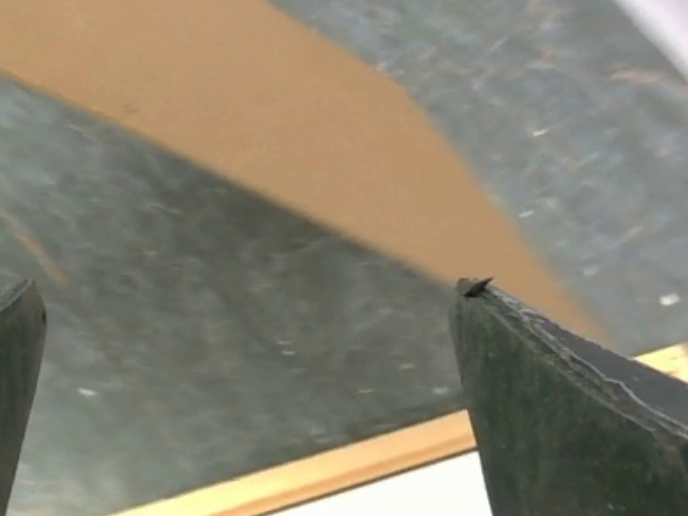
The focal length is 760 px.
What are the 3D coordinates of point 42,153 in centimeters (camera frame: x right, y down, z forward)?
(-23.1, -8.1, 55.6)

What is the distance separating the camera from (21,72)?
8.60 inches

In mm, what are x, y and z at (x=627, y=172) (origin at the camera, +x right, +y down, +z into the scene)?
(216, -67, 606)

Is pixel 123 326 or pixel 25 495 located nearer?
pixel 25 495

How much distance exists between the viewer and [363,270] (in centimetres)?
53.9

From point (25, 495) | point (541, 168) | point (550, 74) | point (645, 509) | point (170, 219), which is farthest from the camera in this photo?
point (550, 74)

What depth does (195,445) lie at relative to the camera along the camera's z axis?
0.47 m

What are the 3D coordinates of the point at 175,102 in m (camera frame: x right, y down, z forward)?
(-0.062, -0.058, 0.273)

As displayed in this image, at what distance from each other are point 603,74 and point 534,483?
0.60 m

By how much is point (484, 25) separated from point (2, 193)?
42.7cm

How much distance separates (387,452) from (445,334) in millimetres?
93

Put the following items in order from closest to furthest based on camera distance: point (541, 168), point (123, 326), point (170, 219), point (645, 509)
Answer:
point (645, 509) → point (123, 326) → point (170, 219) → point (541, 168)

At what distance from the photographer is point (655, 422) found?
0.08 meters

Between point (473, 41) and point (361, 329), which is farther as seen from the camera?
point (473, 41)

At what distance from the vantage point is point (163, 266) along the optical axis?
1.716ft

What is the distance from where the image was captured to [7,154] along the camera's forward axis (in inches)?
21.70

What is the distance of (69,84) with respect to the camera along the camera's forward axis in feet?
0.76

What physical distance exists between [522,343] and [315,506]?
1.218ft

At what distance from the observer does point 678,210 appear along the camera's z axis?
594 mm

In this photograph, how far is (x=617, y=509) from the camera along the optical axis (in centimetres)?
8.9

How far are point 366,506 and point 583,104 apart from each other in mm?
371

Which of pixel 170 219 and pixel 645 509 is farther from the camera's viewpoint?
pixel 170 219

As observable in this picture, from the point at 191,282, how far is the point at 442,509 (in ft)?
0.71
